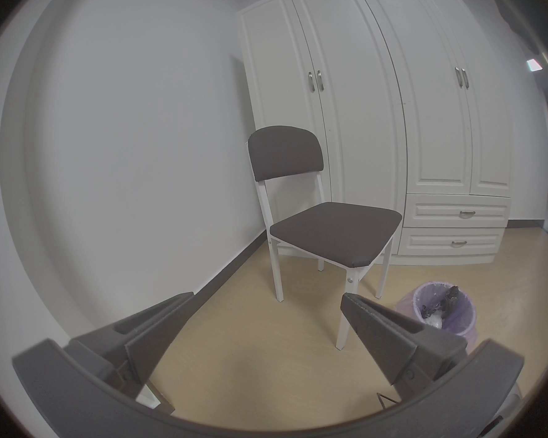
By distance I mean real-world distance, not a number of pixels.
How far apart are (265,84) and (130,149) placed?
2.529 ft

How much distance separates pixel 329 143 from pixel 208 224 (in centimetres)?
78.3

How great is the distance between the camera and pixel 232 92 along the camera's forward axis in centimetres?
96.2

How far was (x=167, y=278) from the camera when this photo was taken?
2.063 feet

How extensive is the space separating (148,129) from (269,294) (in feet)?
3.297

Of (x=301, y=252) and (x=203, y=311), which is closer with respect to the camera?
(x=203, y=311)

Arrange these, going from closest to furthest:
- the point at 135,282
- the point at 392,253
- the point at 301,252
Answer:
1. the point at 135,282
2. the point at 392,253
3. the point at 301,252

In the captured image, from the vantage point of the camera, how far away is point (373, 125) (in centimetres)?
63.0

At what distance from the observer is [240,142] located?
1.083m

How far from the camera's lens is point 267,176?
0.570m

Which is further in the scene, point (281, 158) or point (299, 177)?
point (299, 177)

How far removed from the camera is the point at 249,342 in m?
0.568

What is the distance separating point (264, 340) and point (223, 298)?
35.7cm

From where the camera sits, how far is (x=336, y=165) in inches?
30.87

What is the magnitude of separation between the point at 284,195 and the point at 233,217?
1.198 feet

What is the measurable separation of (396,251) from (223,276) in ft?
3.467

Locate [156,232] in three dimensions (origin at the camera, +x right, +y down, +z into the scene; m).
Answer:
(-0.510, 0.060, 0.594)

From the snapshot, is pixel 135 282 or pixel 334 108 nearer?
pixel 135 282

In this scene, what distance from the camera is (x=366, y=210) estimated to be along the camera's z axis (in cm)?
57.7

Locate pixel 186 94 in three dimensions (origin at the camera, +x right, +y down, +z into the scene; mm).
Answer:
(-465, -674, 655)

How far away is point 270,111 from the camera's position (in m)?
0.805

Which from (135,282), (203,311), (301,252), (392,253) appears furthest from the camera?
(301,252)

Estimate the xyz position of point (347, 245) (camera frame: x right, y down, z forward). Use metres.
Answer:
(0.186, 0.067, 0.384)
